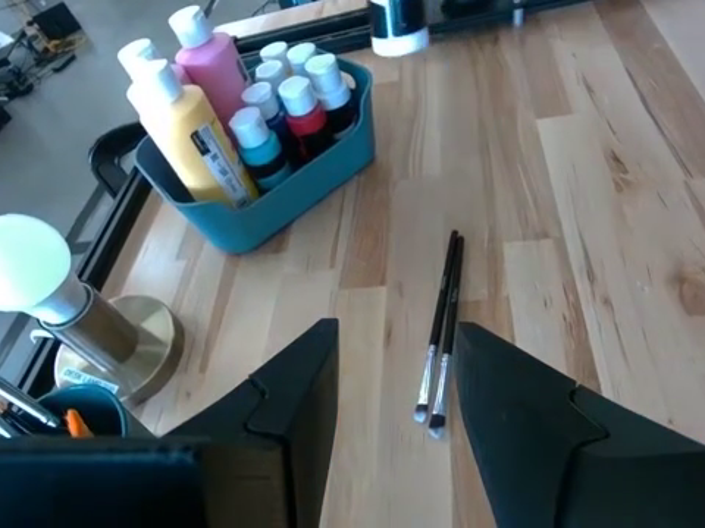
the yellow bottle at column 185, row 121 depth (from camera): 33.5 cm
depth reading for the point at column 478, row 192: 39.9 cm
true distance the yellow bottle at column 185, row 121 to the pink bottle at column 213, row 59: 7.7 cm
farther object (the pink bottle at column 213, row 59 | the point at column 579, row 47): The point at column 579, row 47
nearer to lens (the point at column 460, row 57 / the point at column 118, row 415): The point at column 118, row 415
